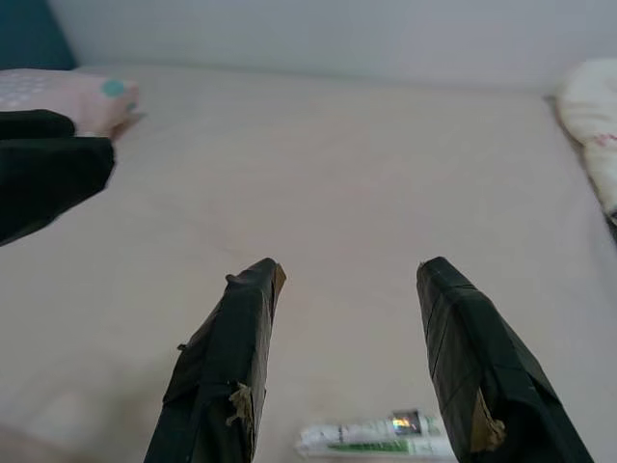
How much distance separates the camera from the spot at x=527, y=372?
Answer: 6.4 cm
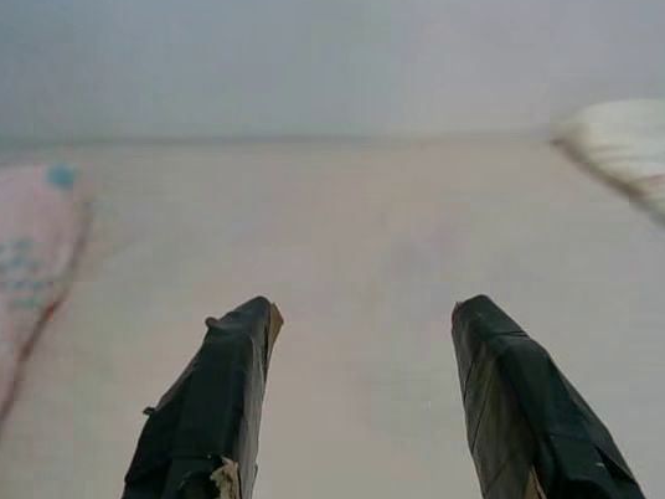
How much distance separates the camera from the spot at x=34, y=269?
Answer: 52.3 cm
